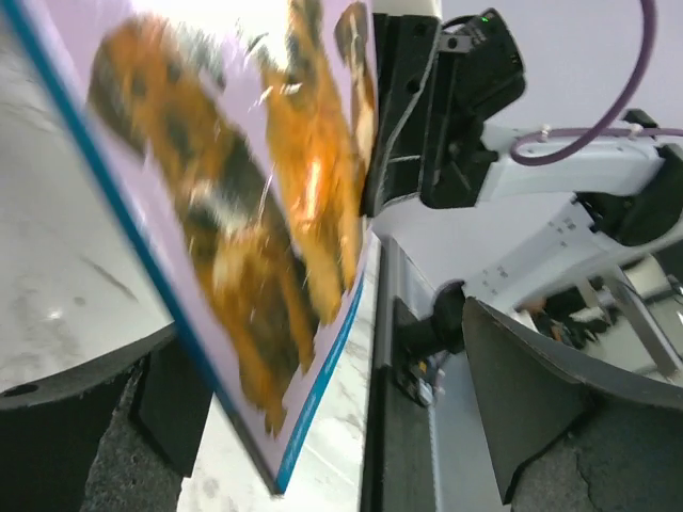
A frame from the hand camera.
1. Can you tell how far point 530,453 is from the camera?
3.7 inches.
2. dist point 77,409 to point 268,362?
2.0 inches.
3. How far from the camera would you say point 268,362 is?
4.5 inches.
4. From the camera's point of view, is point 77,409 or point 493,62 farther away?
Point 493,62.
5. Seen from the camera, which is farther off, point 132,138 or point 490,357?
Point 490,357.
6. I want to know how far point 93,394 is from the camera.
2.8 inches.
